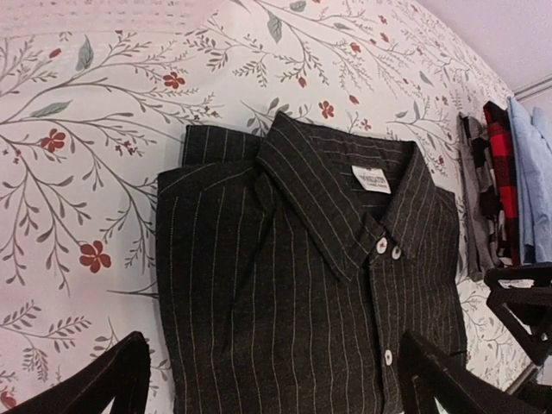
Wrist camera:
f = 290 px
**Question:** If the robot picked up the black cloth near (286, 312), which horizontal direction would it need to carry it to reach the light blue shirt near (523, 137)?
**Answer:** right

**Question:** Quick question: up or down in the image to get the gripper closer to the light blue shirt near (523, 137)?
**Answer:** up

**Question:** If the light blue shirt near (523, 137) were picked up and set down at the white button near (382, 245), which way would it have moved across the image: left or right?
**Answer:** left

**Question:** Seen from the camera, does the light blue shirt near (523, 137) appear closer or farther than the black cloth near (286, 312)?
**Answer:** farther

